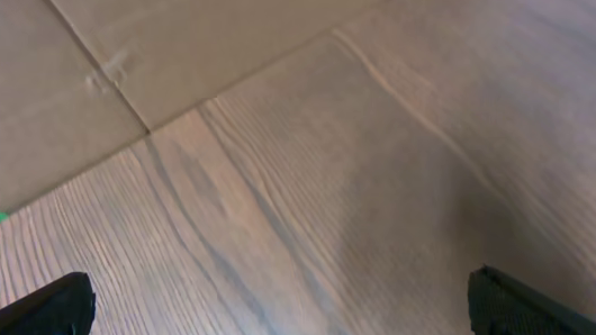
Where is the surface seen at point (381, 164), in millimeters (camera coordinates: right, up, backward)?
(85, 3, -375)

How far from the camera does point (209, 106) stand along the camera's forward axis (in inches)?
16.81

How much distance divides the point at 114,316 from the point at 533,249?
15.01 inches

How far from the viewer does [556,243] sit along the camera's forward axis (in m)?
0.327

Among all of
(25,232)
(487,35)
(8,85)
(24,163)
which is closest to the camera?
(8,85)

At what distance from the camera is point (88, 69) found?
313 millimetres

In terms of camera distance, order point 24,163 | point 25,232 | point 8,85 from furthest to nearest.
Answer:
point 25,232 → point 24,163 → point 8,85

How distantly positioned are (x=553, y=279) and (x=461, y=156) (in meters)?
0.131

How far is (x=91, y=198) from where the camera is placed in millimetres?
386

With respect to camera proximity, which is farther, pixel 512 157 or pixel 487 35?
pixel 487 35

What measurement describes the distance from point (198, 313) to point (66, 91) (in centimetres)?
23.0

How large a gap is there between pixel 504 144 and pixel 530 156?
0.086 feet

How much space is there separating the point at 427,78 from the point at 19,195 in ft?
1.524

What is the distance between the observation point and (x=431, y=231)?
34.2 centimetres

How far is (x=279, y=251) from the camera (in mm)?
345

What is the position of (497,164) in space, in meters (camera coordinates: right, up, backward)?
(0.198, 0.003, -0.365)

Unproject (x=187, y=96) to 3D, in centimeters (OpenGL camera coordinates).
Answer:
(-12.5, 8.1, -40.7)

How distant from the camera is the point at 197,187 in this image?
1.250 feet

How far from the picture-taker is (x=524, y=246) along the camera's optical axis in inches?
12.91

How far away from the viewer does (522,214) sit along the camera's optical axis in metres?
0.341

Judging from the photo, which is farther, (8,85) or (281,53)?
(281,53)

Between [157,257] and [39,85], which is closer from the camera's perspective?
[39,85]

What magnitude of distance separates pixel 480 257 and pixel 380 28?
0.294m
